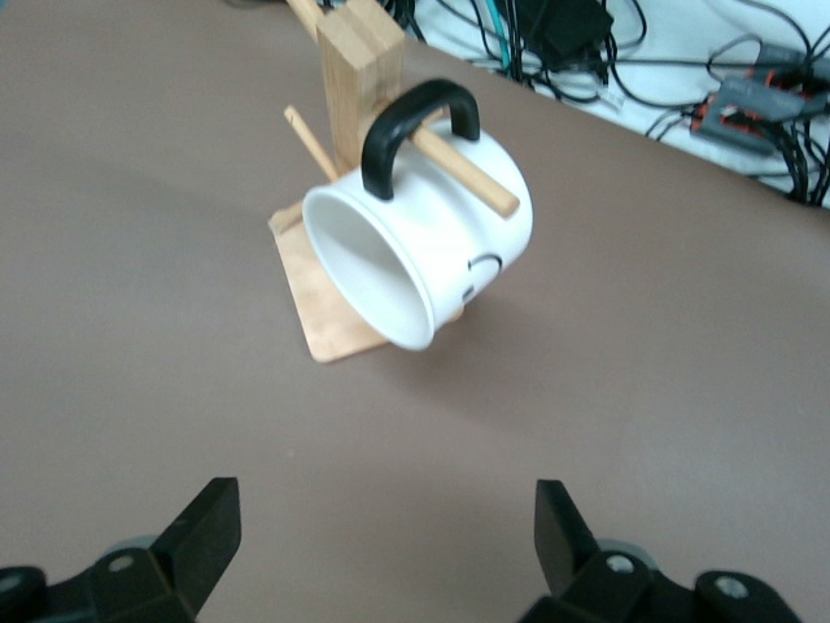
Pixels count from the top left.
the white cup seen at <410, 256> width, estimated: 12.1 centimetres.
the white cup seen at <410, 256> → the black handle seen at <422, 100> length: 6.3 centimetres.
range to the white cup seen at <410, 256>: 21.5 centimetres.
